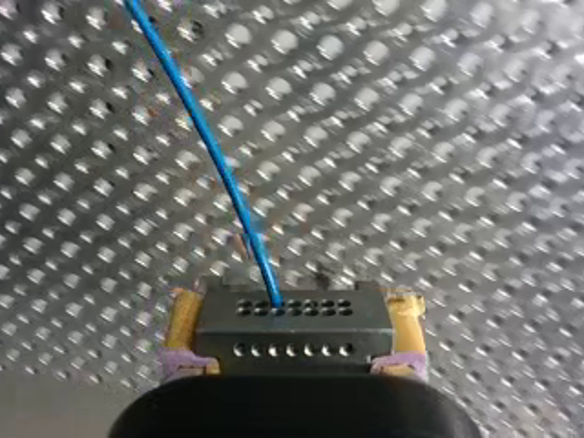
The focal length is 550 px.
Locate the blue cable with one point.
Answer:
[203,137]

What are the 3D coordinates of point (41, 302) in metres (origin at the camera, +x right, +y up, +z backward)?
(-0.147, -0.049, -0.320)

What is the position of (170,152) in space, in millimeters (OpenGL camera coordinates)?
(-60, 33, -272)

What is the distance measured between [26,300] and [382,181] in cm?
21.5

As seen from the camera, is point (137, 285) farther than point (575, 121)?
Yes

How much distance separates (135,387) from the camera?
344mm

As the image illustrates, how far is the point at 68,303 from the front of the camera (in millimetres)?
318

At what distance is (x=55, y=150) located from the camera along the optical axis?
0.274 meters

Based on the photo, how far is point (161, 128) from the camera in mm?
267

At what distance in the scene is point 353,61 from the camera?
246 millimetres

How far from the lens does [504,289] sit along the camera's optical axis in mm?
295

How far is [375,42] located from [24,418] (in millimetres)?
323

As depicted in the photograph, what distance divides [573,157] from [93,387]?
30.4cm

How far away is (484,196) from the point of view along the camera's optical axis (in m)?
0.272

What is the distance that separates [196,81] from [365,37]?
78 mm

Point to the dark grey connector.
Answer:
(292,307)

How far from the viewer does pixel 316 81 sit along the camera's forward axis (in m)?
0.251
